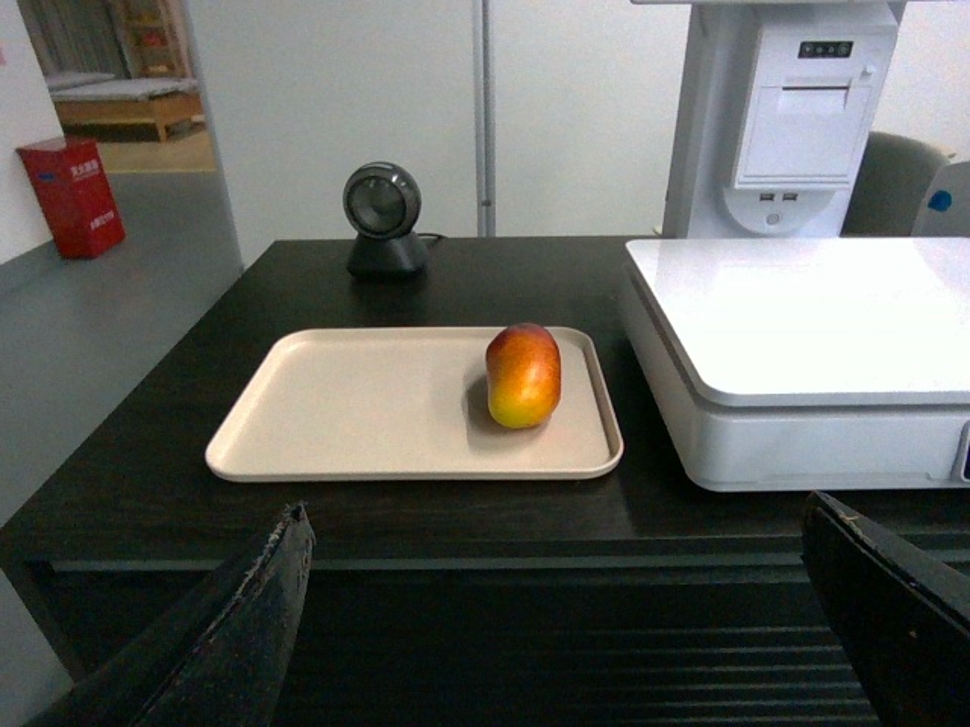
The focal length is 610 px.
the beige tray distance (gripper tips) = 421 mm.
fingertips to the dark red mango along approach axis = 313 mm.
